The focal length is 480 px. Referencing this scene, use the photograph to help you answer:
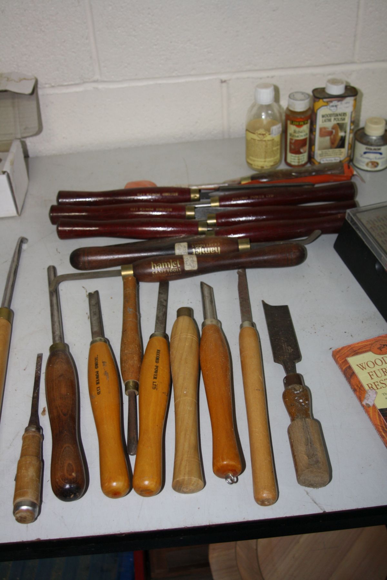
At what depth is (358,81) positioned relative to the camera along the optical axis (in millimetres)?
1053

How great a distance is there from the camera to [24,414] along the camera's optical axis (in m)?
0.62

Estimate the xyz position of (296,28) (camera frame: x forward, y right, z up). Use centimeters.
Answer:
(98, 21, 53)

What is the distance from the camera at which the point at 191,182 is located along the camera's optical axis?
101 cm

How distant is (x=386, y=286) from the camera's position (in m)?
0.70

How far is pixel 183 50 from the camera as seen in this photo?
0.99 meters

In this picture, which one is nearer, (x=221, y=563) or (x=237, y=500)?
(x=237, y=500)

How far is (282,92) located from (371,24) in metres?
0.21

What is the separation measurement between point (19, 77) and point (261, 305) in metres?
0.70

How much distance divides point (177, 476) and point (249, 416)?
0.37 ft

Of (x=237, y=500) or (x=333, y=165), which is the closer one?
(x=237, y=500)

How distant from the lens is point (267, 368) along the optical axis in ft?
2.16

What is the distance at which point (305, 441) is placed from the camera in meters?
0.54

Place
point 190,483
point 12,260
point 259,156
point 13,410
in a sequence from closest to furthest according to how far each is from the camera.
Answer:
1. point 190,483
2. point 13,410
3. point 12,260
4. point 259,156

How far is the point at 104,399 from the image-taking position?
23.2 inches

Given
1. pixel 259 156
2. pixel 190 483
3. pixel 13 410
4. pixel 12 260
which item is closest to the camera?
pixel 190 483

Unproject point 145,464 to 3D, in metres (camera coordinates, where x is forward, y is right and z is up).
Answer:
(0.52, -0.05, -0.19)

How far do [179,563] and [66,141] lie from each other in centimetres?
96

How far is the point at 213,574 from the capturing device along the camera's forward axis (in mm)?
835

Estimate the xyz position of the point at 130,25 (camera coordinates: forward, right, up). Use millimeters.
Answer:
(954, -124, 525)

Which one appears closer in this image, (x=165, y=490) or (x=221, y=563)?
(x=165, y=490)

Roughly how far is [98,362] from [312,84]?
31.4 inches

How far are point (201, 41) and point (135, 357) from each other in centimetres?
69
